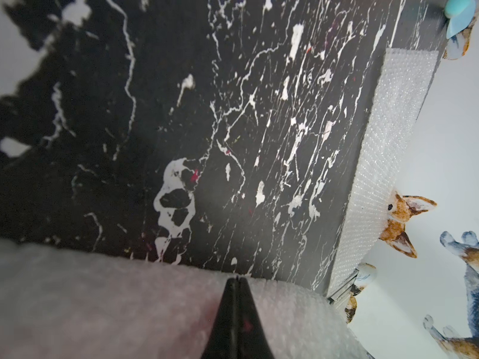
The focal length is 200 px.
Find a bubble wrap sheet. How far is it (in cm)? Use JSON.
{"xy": [408, 69], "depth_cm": 28.8}
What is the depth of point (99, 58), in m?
0.070
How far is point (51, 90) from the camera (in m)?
0.065
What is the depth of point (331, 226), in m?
0.295
